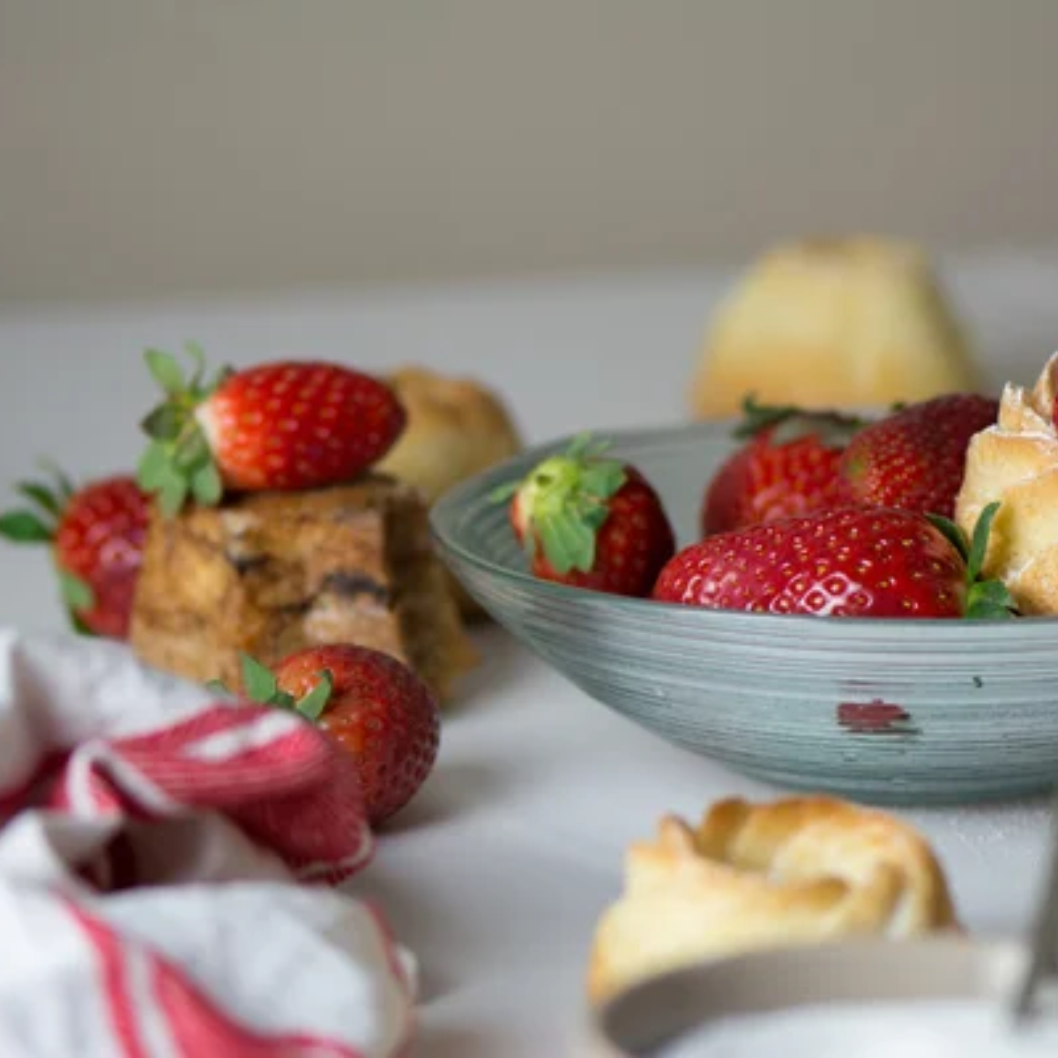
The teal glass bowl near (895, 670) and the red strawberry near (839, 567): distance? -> Around 2.6cm.
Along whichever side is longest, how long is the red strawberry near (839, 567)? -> Maybe 6.5cm.
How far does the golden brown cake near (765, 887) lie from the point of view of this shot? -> The camera is 55.8cm from the golden brown cake near (765, 887).
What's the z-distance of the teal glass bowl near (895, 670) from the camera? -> 63.9cm from the camera.
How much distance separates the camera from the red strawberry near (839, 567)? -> Roughly 65.5cm.
